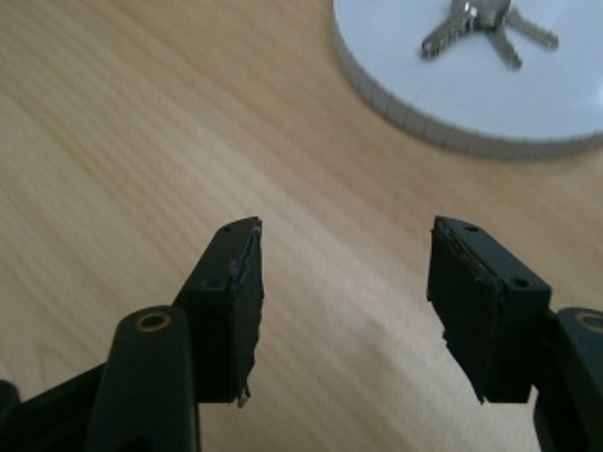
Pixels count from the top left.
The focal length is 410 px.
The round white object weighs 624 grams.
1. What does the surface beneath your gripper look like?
Light brown wood grain.
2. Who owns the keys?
I can't tell from the photo.
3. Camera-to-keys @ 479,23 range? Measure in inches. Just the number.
7.7
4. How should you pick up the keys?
Grip them gently but firmly.
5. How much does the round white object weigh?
The round white object weighs 624 grams.
